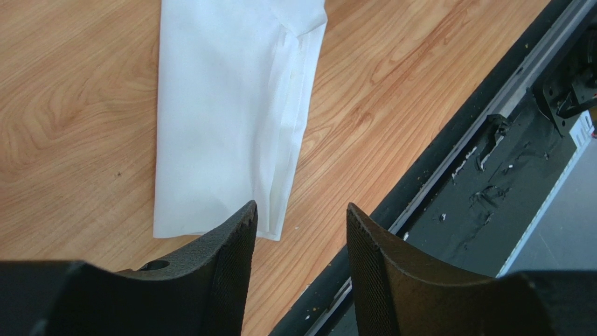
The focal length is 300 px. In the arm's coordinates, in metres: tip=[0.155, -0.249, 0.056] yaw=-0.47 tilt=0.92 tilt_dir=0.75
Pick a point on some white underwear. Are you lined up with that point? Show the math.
White underwear: pixel (224, 105)
Going straight down, the gripper lands at: (269, 197)
Gap right in the image ~ -0.030 m
Gap up in the image ~ 0.057 m
Image right, in the arm's axes = (cos(yaw), sin(yaw)) = (cos(-0.47), sin(-0.47)) = (0.892, -0.453)
Image up, in the arm's axes = (-sin(yaw), cos(yaw)) = (0.453, 0.892)
Move = gap right * image right + gap up * image up = -0.030 * (0.892, -0.453) + 0.057 * (0.453, 0.892) = (-0.001, 0.064) m
Goal = tip + move = (0.155, -0.249) + (-0.001, 0.064) = (0.154, -0.185) m
Distance to move = sqrt((-0.001)**2 + 0.064**2) = 0.064 m
Lined up (within 0.02 m)? 0.064 >= 0.02, so no
